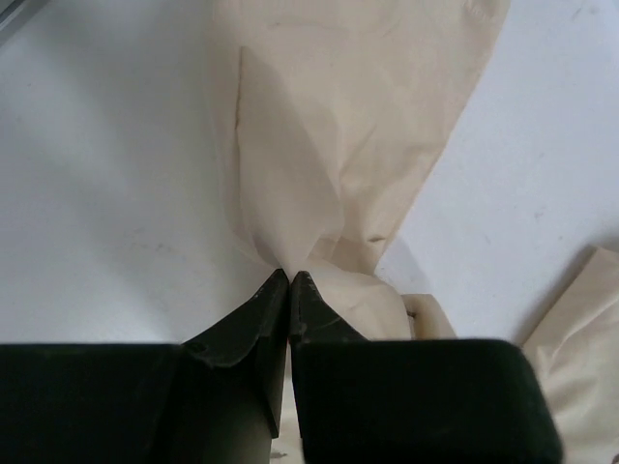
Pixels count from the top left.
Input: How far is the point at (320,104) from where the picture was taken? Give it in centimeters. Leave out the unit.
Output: 27.0
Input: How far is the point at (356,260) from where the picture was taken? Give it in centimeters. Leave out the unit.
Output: 30.6
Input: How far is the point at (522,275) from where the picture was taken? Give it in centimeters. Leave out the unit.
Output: 38.4
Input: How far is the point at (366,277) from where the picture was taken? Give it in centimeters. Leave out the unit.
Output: 29.8
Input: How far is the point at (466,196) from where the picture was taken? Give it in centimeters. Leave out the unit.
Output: 34.5
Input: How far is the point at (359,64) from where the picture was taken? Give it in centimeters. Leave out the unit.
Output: 28.2
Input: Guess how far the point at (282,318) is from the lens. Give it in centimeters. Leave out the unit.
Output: 11.5
